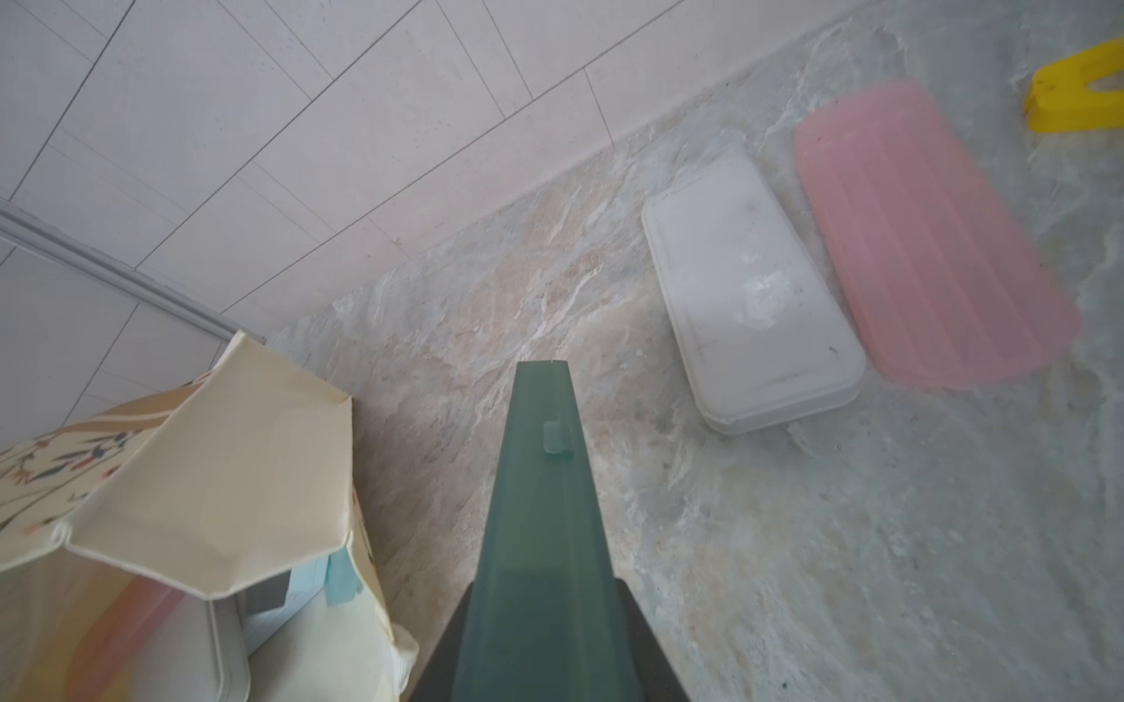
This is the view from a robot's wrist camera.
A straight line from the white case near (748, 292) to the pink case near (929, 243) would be 0.105 m long.
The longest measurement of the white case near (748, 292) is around 0.198 m.
